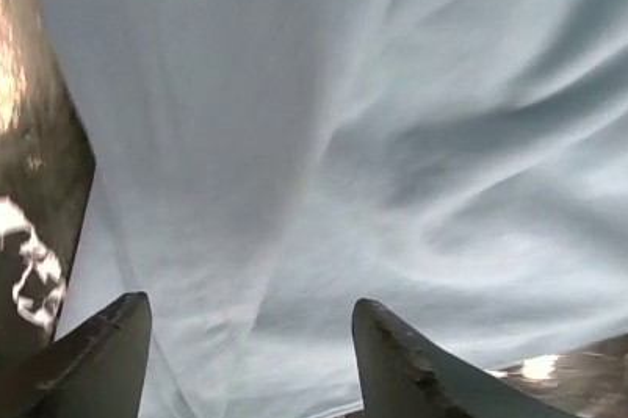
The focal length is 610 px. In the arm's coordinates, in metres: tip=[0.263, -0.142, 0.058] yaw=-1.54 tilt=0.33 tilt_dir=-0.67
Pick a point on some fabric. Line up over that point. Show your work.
Fabric: at (439, 86)
Going straight down, the gripper lands at: (220, 211)
Offset right in the image ~ 0.065 m
Offset up in the image ~ 0.035 m
Image right, in the arm's axes = (cos(yaw), sin(yaw)) = (cos(-1.54), sin(-1.54)) = (0.031, -1.000)
Image up, in the arm's axes = (-sin(yaw), cos(yaw)) = (1.000, 0.031)
Move = offset right * image right + offset up * image up = 0.065 * (0.031, -1.000) + 0.035 * (1.000, 0.031) = (0.037, -0.064) m
Target = tip + move = (0.263, -0.142) + (0.037, -0.064) = (0.300, -0.206) m
Length of the move = sqrt(0.037**2 + (-0.064)**2) = 0.074 m
Lined up already (within 0.02 m)? 0.074 >= 0.02, so no
